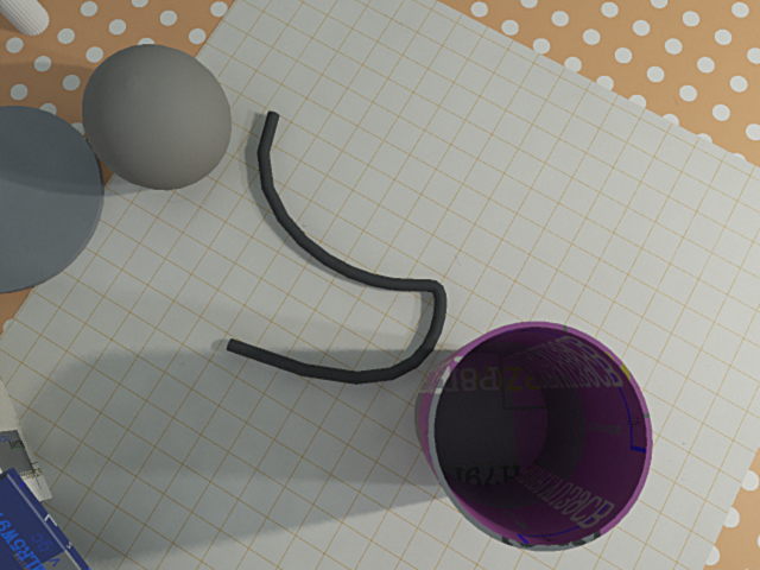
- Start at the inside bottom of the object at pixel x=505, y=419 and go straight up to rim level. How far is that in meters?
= 0.104
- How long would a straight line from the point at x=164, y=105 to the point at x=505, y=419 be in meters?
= 0.211
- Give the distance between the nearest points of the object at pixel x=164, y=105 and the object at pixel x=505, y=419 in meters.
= 0.142
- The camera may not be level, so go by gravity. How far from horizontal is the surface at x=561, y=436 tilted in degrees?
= 89
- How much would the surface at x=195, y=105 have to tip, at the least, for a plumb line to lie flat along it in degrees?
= 41
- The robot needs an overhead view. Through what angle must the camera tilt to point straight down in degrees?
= 10
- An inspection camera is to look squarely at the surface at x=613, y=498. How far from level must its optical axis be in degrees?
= 0
